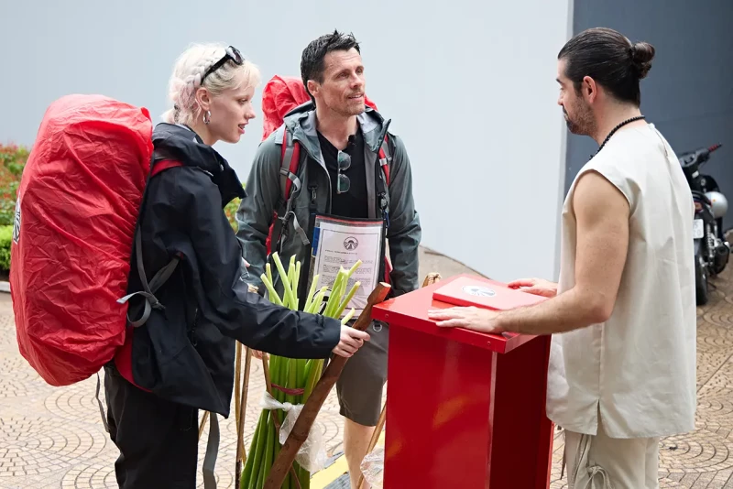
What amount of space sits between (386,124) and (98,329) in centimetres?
164

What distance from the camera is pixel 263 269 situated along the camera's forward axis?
3.64m

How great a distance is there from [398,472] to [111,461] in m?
2.29

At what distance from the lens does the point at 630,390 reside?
2586 millimetres

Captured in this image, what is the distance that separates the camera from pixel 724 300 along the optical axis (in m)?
7.67

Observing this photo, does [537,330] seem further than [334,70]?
No

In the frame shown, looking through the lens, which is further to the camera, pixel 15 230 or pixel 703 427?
pixel 703 427

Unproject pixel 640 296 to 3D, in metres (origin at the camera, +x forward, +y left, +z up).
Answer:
(2.51, -0.79, -0.15)

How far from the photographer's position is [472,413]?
8.38 ft

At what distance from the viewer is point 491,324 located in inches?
98.9

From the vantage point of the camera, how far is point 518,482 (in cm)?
321

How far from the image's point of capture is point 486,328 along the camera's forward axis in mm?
2502

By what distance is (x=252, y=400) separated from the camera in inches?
216

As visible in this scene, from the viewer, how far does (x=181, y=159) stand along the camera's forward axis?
2.60m

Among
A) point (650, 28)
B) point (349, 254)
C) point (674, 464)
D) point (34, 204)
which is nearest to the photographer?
point (34, 204)

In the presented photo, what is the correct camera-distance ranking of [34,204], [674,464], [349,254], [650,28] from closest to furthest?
1. [34,204]
2. [349,254]
3. [674,464]
4. [650,28]

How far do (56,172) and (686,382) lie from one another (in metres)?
1.94

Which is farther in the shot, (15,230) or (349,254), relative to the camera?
(349,254)

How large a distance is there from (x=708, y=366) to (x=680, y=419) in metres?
3.69

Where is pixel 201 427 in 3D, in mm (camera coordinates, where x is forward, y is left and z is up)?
(3150, 597, -660)

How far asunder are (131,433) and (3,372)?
11.6ft

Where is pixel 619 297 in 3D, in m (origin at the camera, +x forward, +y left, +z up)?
(2.56, -0.74, -0.15)

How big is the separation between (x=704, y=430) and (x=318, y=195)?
9.29 ft
